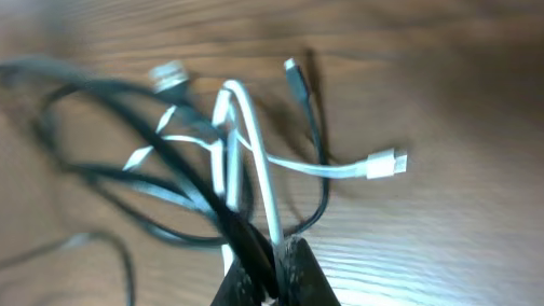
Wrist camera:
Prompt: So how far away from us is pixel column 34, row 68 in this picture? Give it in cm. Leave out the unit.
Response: 41.1

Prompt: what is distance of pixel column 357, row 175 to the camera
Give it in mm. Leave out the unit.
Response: 224

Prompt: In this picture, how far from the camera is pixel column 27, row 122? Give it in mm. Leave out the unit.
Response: 406

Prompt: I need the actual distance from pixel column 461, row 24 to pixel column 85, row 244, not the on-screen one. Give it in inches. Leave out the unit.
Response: 14.3

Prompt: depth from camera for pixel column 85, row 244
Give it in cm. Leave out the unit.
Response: 33.9

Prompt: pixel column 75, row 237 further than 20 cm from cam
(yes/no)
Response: yes

